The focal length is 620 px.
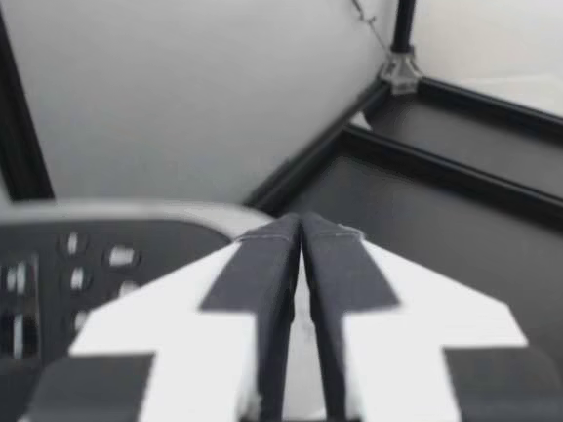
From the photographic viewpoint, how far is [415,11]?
71.0 cm

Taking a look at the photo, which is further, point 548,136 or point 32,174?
point 548,136

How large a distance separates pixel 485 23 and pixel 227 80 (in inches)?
14.37

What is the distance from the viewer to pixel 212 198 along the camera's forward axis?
0.566 m

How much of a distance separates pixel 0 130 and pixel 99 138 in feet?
0.251

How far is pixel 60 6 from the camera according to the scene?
360 mm

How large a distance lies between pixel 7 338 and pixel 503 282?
0.471 m

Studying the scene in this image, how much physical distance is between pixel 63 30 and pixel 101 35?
0.029 metres

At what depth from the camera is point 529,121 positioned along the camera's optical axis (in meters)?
0.679

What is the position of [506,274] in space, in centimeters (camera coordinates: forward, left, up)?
(55.3, -20.3, -5.7)

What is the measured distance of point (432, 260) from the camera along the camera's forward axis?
559 mm

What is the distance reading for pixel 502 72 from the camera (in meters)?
0.746

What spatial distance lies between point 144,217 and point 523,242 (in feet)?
1.514

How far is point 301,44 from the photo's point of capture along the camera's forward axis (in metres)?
0.574

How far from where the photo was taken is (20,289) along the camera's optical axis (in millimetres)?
172

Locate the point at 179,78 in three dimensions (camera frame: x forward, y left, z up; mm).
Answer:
(466, 76, 99)

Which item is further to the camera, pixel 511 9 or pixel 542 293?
pixel 511 9

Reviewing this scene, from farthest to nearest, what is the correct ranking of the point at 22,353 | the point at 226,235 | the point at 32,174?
1. the point at 32,174
2. the point at 226,235
3. the point at 22,353

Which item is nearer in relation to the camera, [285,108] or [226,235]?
[226,235]

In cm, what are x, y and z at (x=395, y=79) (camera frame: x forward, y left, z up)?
(70.4, -13.0, 15.0)

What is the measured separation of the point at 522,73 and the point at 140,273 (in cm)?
67.2

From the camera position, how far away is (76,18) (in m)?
0.373

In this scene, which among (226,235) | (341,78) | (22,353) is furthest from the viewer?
(341,78)
